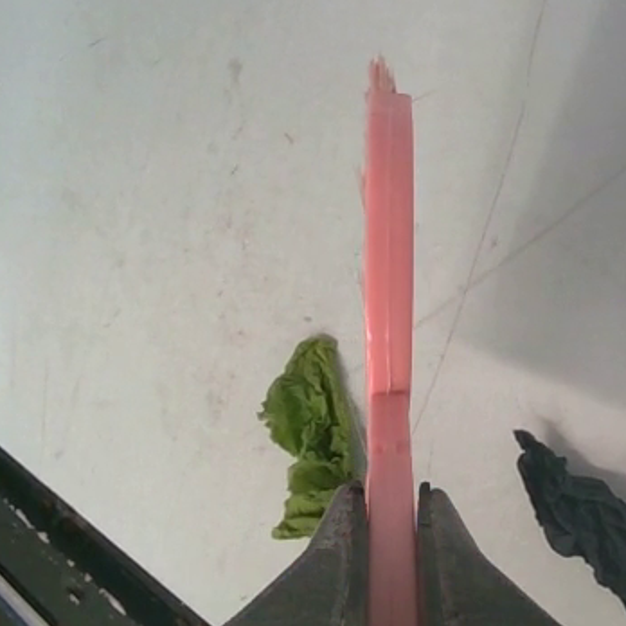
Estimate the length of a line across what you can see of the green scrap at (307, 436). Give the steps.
Actual size ≈ 3.7 cm
Opposite edges: (275, 440), (353, 432)
Size in the image = √((353 − 275)² + (440 − 432)²) = 78 px
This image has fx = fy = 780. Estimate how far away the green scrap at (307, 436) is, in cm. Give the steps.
Distance = focal length × actual size / size in the image = 780 × 3.7 / 78 = 37.0 cm
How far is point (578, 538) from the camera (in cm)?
28.5
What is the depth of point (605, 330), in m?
0.293
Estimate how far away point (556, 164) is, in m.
0.304
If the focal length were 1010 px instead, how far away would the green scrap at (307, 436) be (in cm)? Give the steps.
Distance = focal length × actual size / size in the image = 1010 × 3.7 / 78 = 47.9 cm
